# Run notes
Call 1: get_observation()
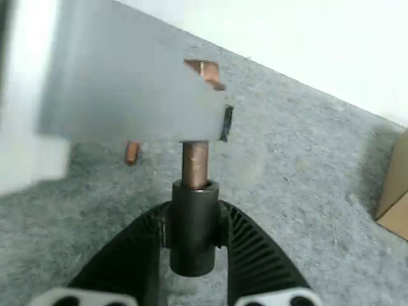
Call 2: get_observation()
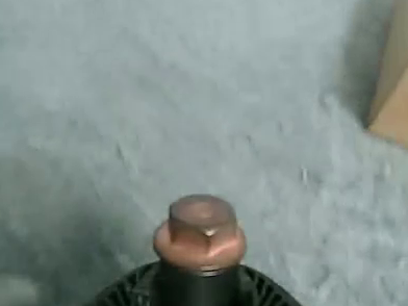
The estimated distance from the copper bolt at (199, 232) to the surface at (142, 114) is 16.0 cm.
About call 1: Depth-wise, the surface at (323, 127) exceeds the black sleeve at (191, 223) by 25.5 cm.
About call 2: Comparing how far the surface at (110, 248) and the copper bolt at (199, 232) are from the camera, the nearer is the copper bolt at (199, 232).
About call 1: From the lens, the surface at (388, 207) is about 25.1 cm away.
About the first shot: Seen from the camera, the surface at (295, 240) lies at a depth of 23.3 cm.
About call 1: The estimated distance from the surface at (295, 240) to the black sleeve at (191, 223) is 14.7 cm.
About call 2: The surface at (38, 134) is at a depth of 23.8 cm.
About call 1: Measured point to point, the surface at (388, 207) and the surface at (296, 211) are 7.8 cm apart.
